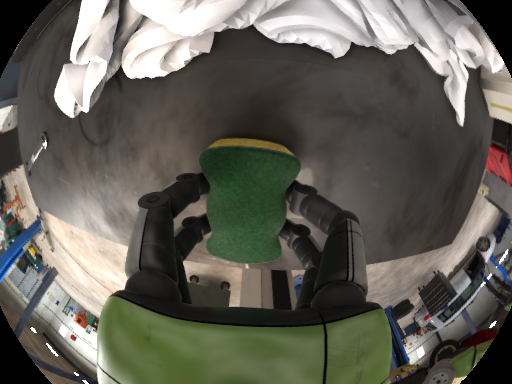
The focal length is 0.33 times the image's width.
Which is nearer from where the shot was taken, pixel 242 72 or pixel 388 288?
pixel 242 72

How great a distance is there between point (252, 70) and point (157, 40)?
0.236 ft

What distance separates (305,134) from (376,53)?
0.11m

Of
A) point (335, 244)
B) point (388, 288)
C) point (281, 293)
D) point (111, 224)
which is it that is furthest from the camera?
point (388, 288)

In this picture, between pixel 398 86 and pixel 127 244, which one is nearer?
pixel 398 86

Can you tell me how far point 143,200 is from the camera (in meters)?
0.07

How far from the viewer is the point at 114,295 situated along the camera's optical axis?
0.03 meters

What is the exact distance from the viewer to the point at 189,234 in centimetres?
11.0

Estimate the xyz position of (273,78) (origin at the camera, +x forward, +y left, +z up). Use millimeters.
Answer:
(103, -13, 82)

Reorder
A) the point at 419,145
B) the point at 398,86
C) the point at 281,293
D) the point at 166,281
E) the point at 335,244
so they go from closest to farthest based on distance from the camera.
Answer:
the point at 166,281
the point at 335,244
the point at 398,86
the point at 419,145
the point at 281,293

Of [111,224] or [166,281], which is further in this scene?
[111,224]

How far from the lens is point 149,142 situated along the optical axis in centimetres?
12.2

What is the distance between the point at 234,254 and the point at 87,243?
2.81m

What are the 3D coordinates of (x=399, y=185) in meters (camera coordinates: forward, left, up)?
(0.138, -0.158, 0.007)

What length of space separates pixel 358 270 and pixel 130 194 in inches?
7.76

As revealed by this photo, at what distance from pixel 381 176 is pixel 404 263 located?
2617 mm

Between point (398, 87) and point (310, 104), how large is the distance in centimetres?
9.7

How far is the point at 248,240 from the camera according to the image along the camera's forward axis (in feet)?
0.41

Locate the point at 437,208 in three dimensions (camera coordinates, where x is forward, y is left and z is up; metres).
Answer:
(0.154, -0.286, -0.026)

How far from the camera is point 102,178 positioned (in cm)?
13.7

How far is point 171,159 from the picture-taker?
0.13 m

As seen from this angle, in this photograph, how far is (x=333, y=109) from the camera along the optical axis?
11.1 cm

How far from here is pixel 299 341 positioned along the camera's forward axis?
22 millimetres
